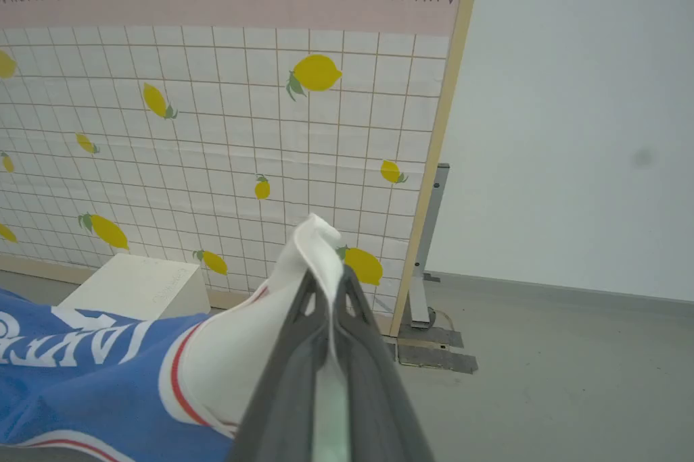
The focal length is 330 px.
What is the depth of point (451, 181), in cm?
69.9
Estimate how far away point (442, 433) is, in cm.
56.0
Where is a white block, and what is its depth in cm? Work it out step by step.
Pixel: (143, 288)
Edges: (87, 279), (207, 297)
Apparent span = sqrt((207 - 87)**2 + (297 - 279)**2) = 121 px
Actual span ~ 24.8 cm
Distance from the camera = focal length * actual span / apparent span = 330 * 24.8 / 121 = 67.6 cm
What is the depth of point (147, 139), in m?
0.584
